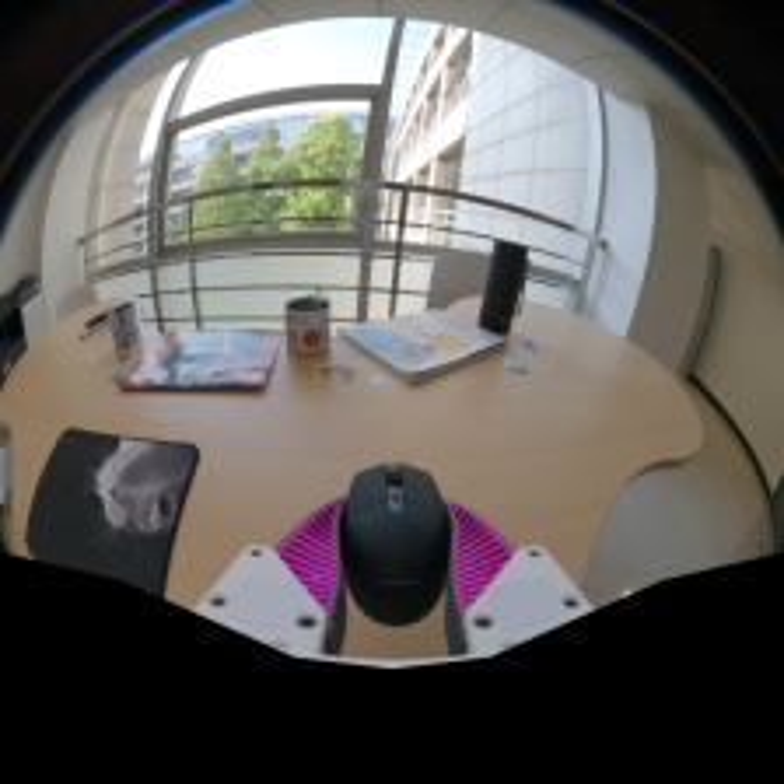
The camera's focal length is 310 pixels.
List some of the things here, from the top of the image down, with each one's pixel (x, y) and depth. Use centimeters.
1. black cylindrical speaker: [509, 260], 57.5 cm
2. metal tin can: [306, 320], 43.0 cm
3. magazine: [414, 348], 51.9 cm
4. magazine: [232, 358], 44.0 cm

